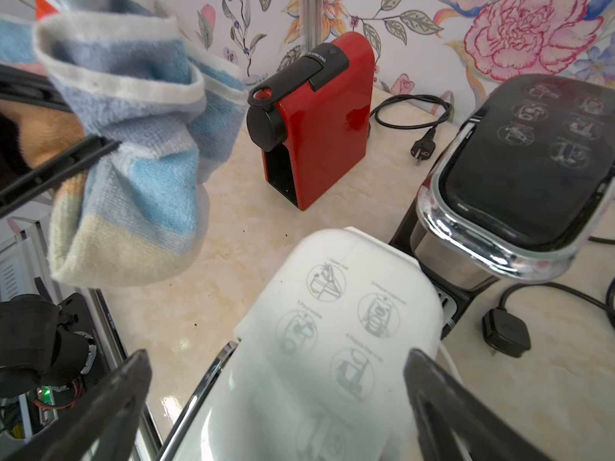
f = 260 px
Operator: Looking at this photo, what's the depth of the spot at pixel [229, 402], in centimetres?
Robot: 12.8 cm
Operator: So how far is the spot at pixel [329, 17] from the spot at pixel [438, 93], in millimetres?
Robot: 323 mm
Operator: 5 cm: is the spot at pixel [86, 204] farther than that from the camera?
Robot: Yep
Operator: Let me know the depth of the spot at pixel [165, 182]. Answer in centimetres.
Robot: 10.1 cm
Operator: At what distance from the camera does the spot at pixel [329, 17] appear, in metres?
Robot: 0.643 m
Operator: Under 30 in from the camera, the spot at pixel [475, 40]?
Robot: Yep
